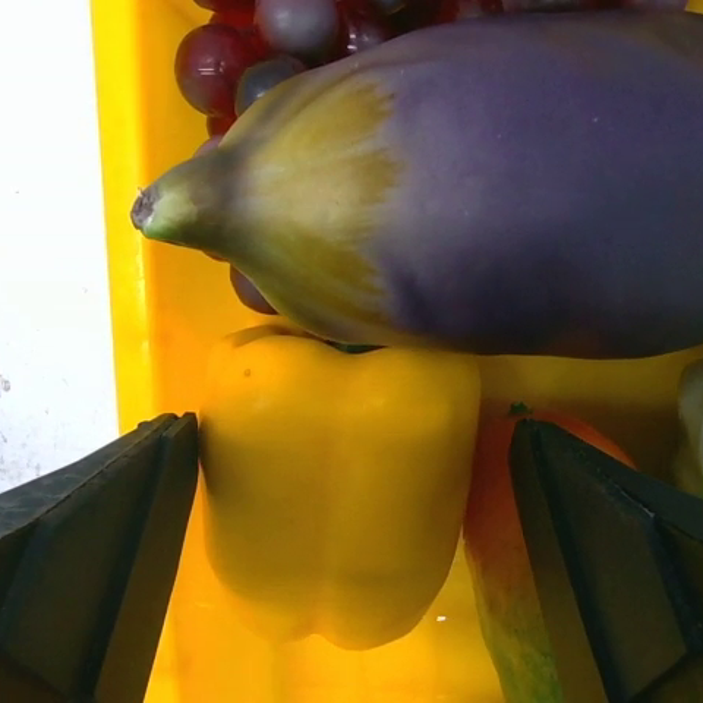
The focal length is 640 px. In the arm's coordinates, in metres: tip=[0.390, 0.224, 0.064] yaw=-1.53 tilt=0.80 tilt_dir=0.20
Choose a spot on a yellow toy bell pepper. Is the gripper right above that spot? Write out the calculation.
Yellow toy bell pepper: pixel (337, 431)
Going straight down, the gripper lands at: (353, 428)
Error right in the image ≈ -0.001 m
Error up in the image ≈ 0.002 m
Image right, in the arm's axes = (cos(yaw), sin(yaw)) = (cos(-1.53), sin(-1.53)) = (0.041, -0.999)
Image up, in the arm's axes = (-sin(yaw), cos(yaw)) = (0.999, 0.041)
Move = error right × image right + error up × image up = -0.001 × (0.041, -0.999) + 0.002 × (0.999, 0.041) = (0.002, 0.001) m
Goal = tip + move = (0.390, 0.224) + (0.002, 0.001) = (0.392, 0.225) m
Length of the move = √(0.002² + 0.001²) = 0.002 m
Lined up (within 0.02 m)? 0.002 < 0.02, so yes
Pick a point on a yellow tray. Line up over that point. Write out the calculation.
Yellow tray: pixel (177, 311)
Going straight down, the gripper lands at: (353, 428)
Error right in the image ≈ -0.043 m
Error up in the image ≈ 0.027 m
Image right, in the arm's axes = (cos(yaw), sin(yaw)) = (cos(-1.53), sin(-1.53)) = (0.041, -0.999)
Image up, in the arm's axes = (-sin(yaw), cos(yaw)) = (0.999, 0.041)
Move = error right × image right + error up × image up = -0.043 × (0.041, -0.999) + 0.027 × (0.999, 0.041) = (0.025, 0.044) m
Goal = tip + move = (0.390, 0.224) + (0.025, 0.044) = (0.415, 0.268) m
Length of the move = √(0.025² + 0.044²) = 0.051 m
Lined up before the move (within 0.02 m)? 0.051 ≥ 0.02, so no
